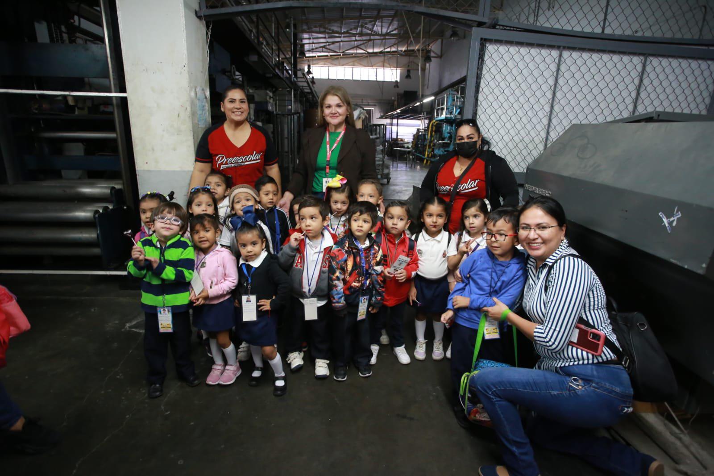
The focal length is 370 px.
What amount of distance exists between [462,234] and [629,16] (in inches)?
262

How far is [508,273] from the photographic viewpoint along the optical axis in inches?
78.4

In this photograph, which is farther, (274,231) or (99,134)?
(99,134)

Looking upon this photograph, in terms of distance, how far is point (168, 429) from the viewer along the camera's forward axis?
79.5 inches

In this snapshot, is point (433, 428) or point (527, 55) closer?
point (433, 428)

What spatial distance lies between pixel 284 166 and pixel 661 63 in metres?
6.56

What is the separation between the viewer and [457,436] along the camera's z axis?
2.00 meters

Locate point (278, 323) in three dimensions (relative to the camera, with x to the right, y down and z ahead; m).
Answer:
(-0.66, 0.72, 3.10)

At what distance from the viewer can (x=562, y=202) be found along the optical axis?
241cm

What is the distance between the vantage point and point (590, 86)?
3.71 metres

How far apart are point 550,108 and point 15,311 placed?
4439 mm

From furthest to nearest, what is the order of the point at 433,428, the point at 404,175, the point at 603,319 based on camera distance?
the point at 404,175 → the point at 433,428 → the point at 603,319

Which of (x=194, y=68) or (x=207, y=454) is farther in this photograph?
(x=194, y=68)

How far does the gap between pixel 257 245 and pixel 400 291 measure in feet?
3.41

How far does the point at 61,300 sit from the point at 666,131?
484 centimetres

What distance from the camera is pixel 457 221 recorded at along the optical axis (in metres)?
2.74

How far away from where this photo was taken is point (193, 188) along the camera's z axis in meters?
2.78

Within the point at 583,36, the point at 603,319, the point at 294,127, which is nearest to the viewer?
the point at 603,319

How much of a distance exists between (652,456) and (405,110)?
58.7ft

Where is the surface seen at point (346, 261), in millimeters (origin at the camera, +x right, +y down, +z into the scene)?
(-69, 151, 2328)

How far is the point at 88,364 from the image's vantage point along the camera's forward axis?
8.46ft

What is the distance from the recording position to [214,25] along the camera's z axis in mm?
5480

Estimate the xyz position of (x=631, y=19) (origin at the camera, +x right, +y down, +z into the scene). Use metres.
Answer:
(4.78, -3.81, 6.40)
